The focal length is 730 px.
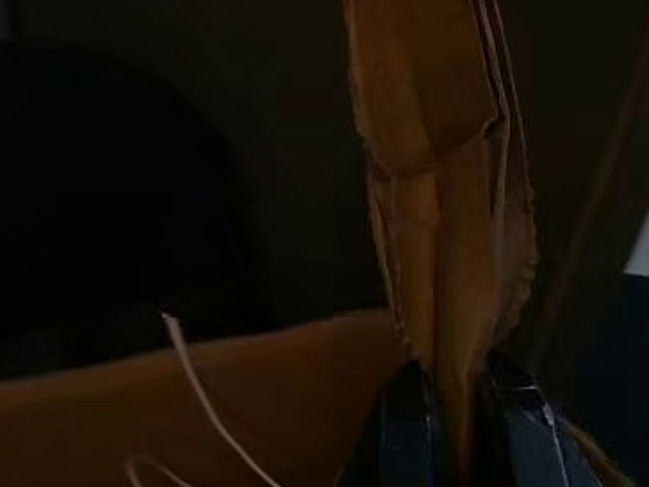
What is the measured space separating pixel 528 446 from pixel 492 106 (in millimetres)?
49

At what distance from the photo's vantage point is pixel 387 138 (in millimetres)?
115

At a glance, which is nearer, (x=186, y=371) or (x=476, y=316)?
(x=476, y=316)

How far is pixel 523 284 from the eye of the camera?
9.9 cm

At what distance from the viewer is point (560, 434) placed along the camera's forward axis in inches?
3.07

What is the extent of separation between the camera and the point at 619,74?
0.56 m

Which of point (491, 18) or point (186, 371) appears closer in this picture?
point (491, 18)

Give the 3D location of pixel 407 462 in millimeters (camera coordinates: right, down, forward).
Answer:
(9, 24, 78)

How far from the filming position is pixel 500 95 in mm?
102

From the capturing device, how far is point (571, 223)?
62.8cm

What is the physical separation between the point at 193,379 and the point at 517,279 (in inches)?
15.00

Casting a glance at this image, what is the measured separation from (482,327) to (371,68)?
0.05 m

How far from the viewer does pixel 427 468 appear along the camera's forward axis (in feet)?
0.25

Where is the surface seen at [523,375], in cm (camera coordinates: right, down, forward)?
(2.5, 1.6, 8.8)

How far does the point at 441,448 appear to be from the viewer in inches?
3.34
